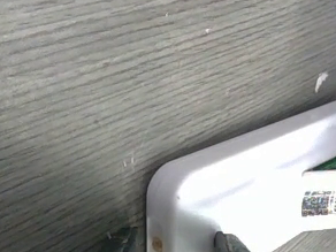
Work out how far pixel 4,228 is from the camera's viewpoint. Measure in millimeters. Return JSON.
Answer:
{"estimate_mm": 118}
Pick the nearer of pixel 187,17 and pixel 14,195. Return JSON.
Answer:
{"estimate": "pixel 14,195"}
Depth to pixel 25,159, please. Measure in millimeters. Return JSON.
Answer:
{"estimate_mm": 117}
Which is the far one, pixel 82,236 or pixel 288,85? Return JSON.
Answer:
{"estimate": "pixel 288,85"}
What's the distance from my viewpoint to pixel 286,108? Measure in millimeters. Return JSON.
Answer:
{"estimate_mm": 195}
